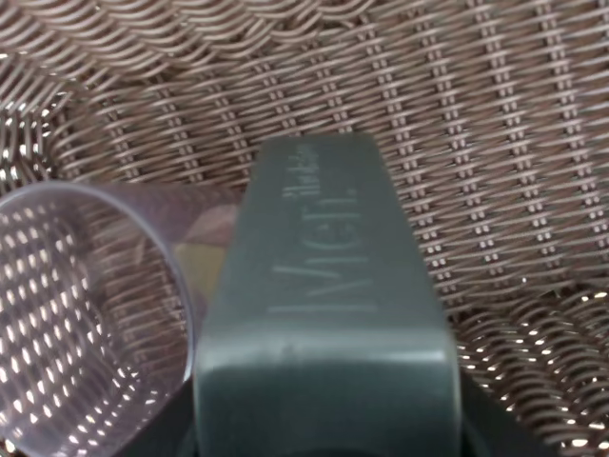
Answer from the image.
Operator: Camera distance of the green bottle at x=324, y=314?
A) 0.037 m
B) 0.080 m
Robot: B
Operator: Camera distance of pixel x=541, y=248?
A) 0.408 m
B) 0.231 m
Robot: B
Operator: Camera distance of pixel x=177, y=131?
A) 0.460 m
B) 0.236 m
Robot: B
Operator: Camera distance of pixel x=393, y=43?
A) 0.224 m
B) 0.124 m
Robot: A
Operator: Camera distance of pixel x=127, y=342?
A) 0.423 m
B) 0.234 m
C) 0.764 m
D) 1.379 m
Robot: B
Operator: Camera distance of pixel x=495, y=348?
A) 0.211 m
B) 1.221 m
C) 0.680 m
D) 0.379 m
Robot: A
